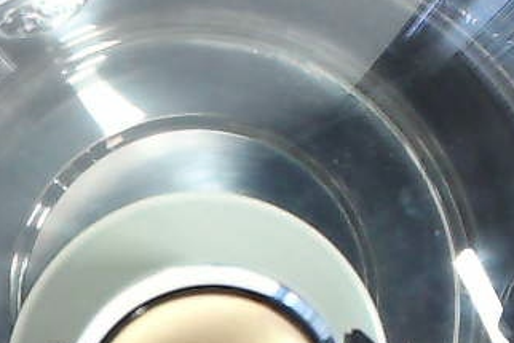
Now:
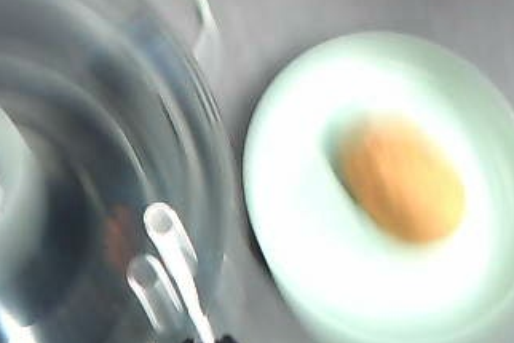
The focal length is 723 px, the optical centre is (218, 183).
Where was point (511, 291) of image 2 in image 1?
out of view
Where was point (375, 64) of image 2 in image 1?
out of view
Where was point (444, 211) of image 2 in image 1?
out of view
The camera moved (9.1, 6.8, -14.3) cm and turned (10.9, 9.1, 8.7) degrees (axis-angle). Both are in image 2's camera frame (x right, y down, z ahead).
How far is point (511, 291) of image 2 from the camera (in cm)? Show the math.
Match in image 1: out of view, so can't triangulate
Depth by eye: about 49.3 cm
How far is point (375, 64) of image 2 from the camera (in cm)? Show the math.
Match in image 1: out of view, so can't triangulate
Depth by eye: about 51.7 cm
